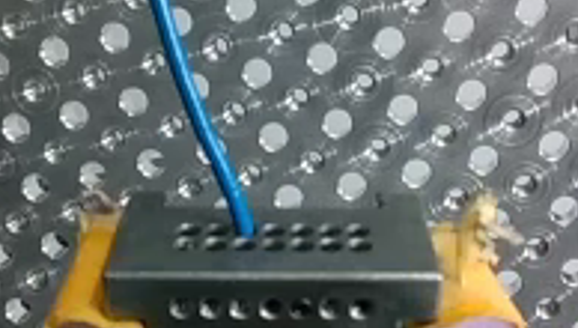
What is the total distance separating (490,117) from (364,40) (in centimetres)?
4.3

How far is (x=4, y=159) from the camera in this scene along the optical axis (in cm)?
28.6

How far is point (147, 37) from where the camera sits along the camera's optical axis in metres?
0.270

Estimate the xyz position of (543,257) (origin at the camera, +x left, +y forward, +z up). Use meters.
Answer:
(-0.077, 0.272, -0.029)

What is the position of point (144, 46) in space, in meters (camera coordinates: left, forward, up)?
(0.044, 0.271, 0.036)

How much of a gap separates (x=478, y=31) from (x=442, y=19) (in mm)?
11

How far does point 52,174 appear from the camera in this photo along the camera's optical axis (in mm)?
285

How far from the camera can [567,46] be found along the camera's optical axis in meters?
0.256

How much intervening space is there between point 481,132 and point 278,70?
0.063 metres

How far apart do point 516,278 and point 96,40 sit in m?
0.148

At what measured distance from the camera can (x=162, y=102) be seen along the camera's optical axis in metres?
0.275

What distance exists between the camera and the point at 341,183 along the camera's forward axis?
27.4cm

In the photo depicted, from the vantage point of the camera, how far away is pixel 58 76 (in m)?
0.277

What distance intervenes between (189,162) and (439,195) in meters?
0.078

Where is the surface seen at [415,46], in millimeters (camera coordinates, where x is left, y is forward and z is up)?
(-37, 261, 34)

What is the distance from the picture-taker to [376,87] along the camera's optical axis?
0.265m

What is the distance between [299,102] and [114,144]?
6.1cm

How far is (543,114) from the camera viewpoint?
0.857 ft
